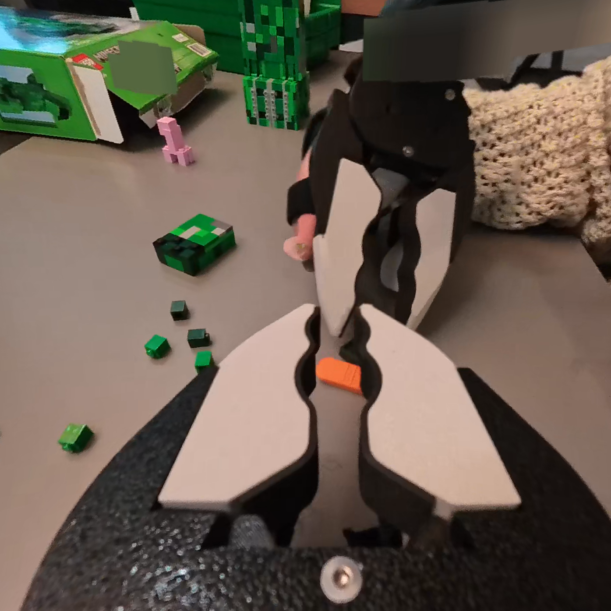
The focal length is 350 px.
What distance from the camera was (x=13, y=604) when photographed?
0.129m

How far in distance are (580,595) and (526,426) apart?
33 mm

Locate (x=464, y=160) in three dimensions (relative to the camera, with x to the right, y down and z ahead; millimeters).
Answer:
(93, -83, 204)

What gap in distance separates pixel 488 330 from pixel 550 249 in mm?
128

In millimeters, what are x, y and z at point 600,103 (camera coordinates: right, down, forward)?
(228, -154, 266)

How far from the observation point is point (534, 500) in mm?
57

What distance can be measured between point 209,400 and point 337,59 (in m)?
0.836

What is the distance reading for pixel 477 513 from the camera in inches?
2.22

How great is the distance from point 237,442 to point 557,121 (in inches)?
13.24

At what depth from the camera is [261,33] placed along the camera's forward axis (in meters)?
0.424

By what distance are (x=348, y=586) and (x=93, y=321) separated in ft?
0.756

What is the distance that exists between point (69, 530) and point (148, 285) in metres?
0.213

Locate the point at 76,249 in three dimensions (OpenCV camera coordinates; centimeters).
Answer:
(-16.9, -3.9, 28.5)

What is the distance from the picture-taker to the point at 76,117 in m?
0.408

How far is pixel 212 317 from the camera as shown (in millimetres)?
233

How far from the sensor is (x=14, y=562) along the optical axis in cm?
13.8

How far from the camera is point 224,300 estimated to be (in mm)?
245

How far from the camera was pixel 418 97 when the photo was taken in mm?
193
